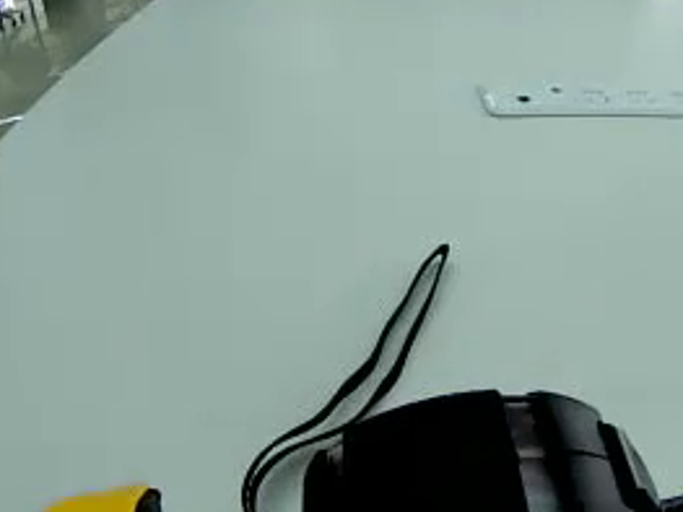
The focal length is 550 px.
Q1. What's the distance to point <632, 165> from the camera position in centimeters?
A1. That's 31.0 cm.

Q2. Let me know the depth of the tape measure near <479, 510>. Give it in centimeters.
A2. It's roughly 9.1 cm from the lens.

Q3. Work out how far the strap near <377, 367> is from point <16, 76>. Give it in centimeters.
A3. My estimate is 386.0 cm.

Q4. Depth to the strap near <377, 367>, please. Give it in centimeters.
A4. 21.8 cm or so.

Q5. depth of point <629, 94>
Give it in centimeters.
A5. Looks like 38.4 cm.

Q6. Quick one: point <377, 300> or point <50, 19>, which is farther out from the camera?
A6. Point <50, 19> is deeper.

Q7. What's the z-distance of point <16, 76> from the camera in centimeters?
A7. That's 309.7 cm.

